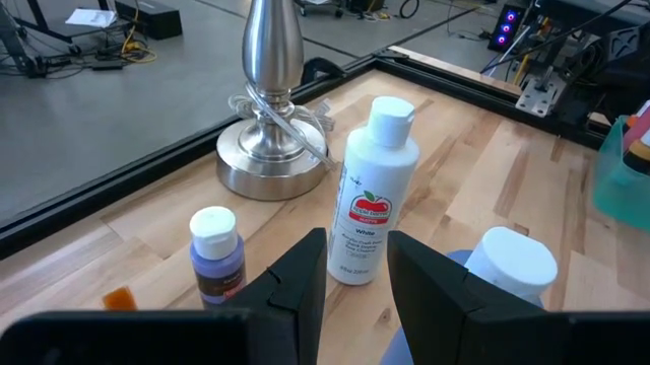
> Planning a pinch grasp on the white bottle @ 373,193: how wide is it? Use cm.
4.6 cm
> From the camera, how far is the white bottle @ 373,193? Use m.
0.217 m
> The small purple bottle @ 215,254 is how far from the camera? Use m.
0.199 m
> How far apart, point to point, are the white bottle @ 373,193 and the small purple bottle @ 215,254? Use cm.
10.6 cm
